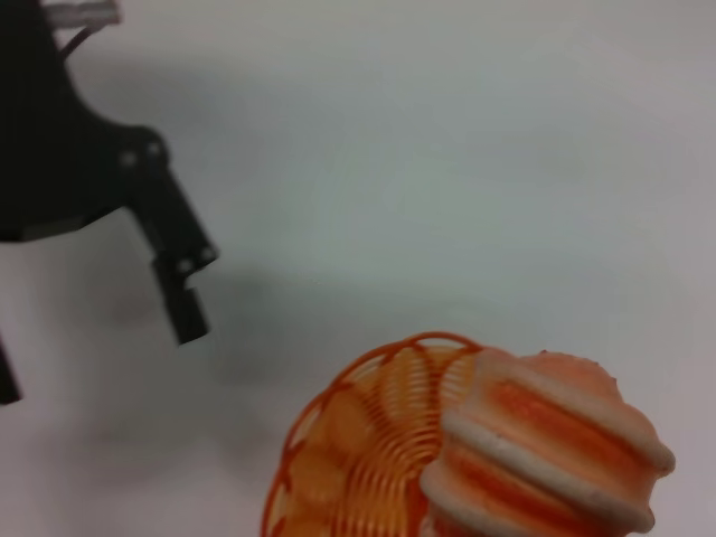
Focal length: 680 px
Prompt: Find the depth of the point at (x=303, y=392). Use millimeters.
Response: About 313 millimeters.

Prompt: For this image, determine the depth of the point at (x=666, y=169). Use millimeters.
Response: About 428 millimeters.

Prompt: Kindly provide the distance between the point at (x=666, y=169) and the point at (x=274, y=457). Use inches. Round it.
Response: About 12 inches.

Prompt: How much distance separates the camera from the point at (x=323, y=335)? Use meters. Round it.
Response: About 0.33 meters.

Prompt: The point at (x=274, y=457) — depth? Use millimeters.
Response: About 297 millimeters.

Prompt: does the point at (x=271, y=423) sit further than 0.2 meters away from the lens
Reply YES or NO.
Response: YES.

